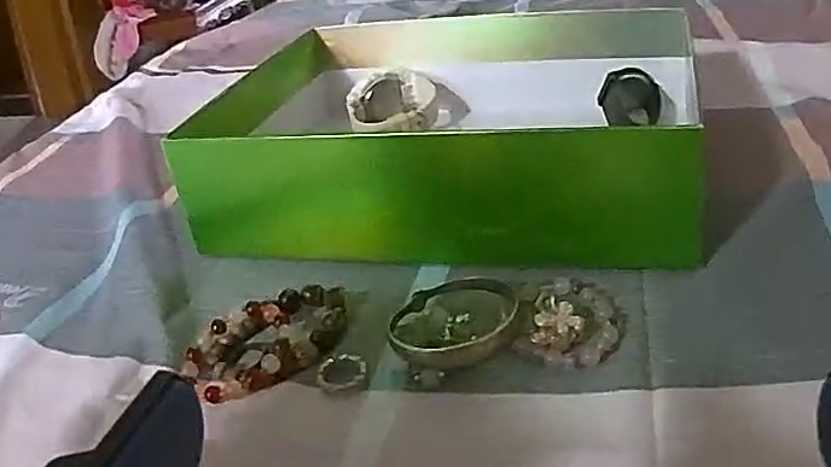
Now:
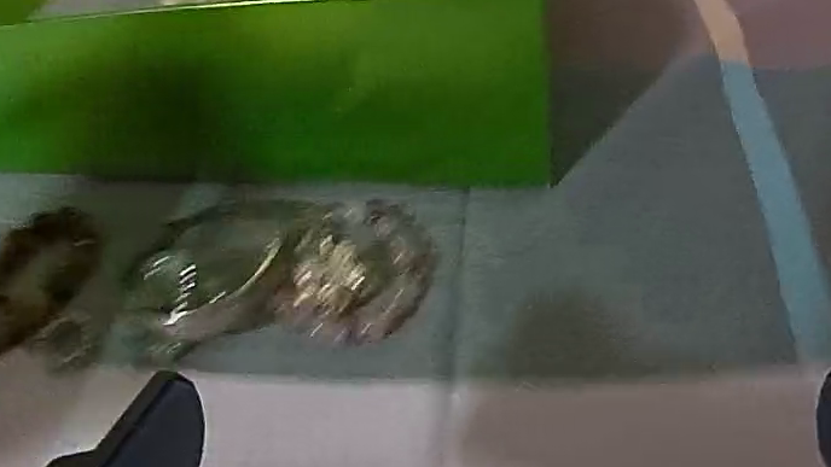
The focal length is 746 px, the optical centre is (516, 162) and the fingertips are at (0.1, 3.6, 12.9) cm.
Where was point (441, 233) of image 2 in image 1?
[626, 299]
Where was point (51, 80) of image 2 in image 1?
[281, 185]
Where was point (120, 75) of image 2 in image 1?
[342, 183]
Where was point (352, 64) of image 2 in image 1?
[537, 180]
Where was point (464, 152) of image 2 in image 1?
[629, 245]
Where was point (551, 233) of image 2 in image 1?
[705, 297]
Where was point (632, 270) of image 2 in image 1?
[764, 319]
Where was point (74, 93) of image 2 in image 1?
[300, 195]
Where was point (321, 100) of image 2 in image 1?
[513, 207]
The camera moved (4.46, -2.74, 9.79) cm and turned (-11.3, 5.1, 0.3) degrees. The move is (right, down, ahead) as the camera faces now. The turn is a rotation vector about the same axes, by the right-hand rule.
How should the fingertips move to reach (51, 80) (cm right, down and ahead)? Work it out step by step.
Match in image 1: (281, 185)
Lens distortion: too large to triangulate
Estimated depth: about 24.0 cm
Right of the camera: about -17.5 cm
Down from the camera: about -3.1 cm
Offset = (right, down, depth) - fingertips = (-17.5, -3.1, 24.0) - (0.1, 3.6, 12.9) = (-17.6, -6.7, 11.1) cm
Is that point where the fingertips would close? no
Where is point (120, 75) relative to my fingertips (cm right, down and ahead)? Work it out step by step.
Match in image 1: (342, 183)
Lens distortion: too large to triangulate
Estimated depth: about 23.6 cm
Right of the camera: about -14.0 cm
Down from the camera: about -3.1 cm
Offset = (right, down, depth) - fingertips = (-14.0, -3.1, 23.6) - (0.1, 3.6, 12.9) = (-14.1, -6.7, 10.7) cm
Is that point where the fingertips would close? no
